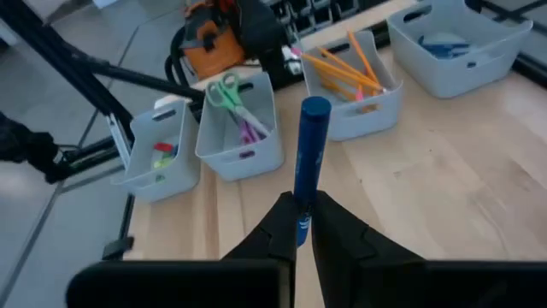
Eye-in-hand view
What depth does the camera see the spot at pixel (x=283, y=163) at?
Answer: The camera is 484 mm from the spot at pixel (x=283, y=163).
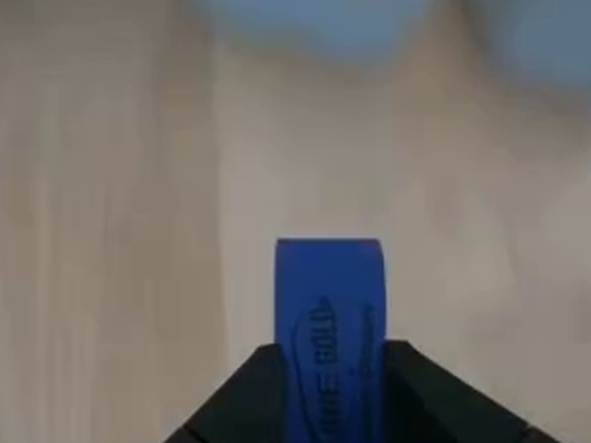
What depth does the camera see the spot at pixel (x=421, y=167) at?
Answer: The camera is 333 mm from the spot at pixel (x=421, y=167).
